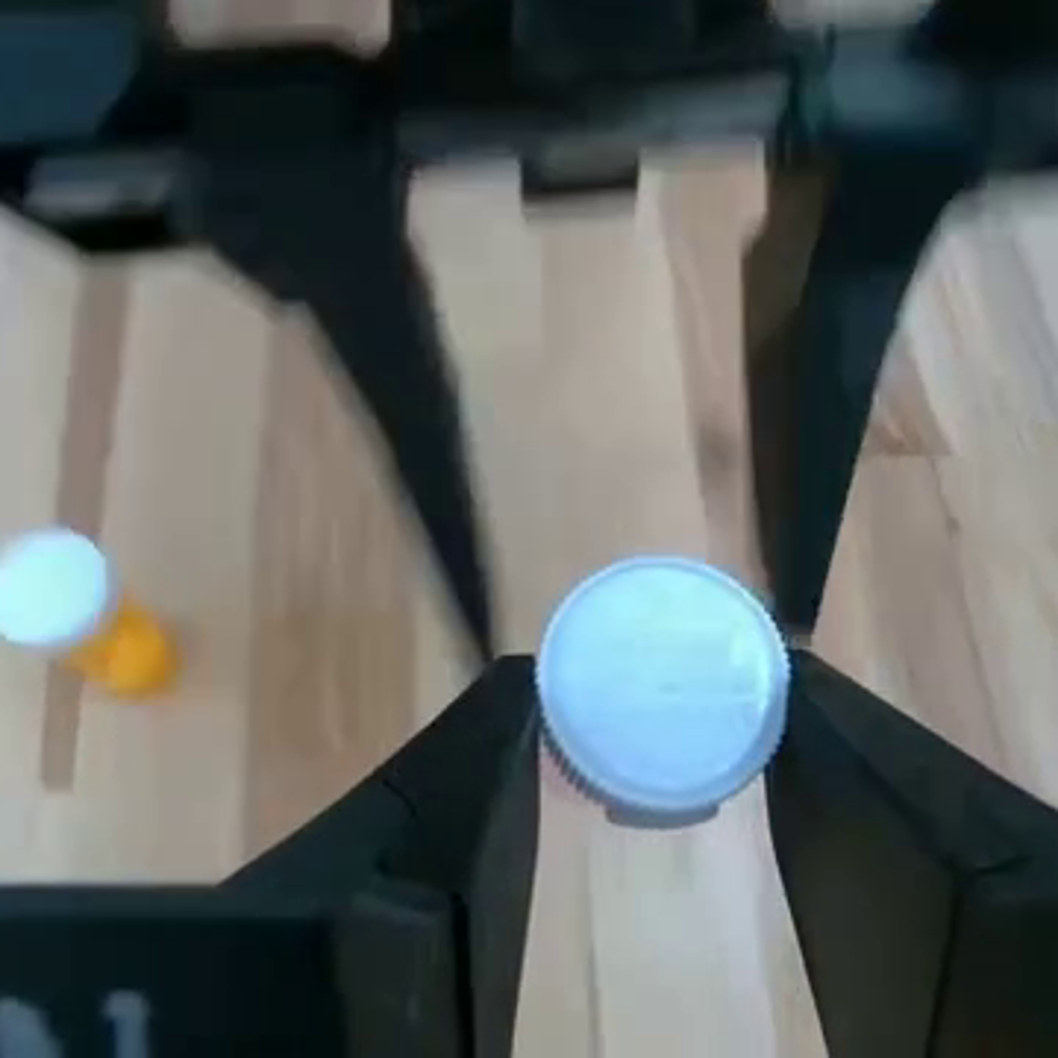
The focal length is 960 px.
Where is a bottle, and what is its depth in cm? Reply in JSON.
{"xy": [662, 683], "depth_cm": 9.6}
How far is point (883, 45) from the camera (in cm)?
13.5
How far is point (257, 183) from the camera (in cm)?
12.0
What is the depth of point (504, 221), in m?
0.33
